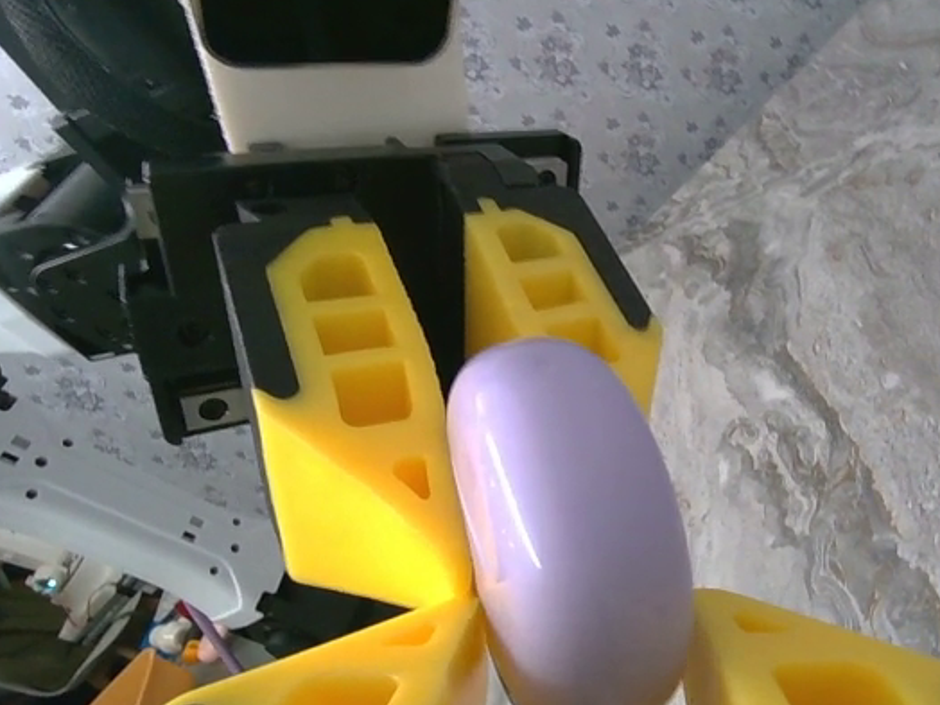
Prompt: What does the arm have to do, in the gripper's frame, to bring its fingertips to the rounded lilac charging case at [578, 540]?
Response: Should be 1 mm to the left, 25 mm up and 13 mm back.

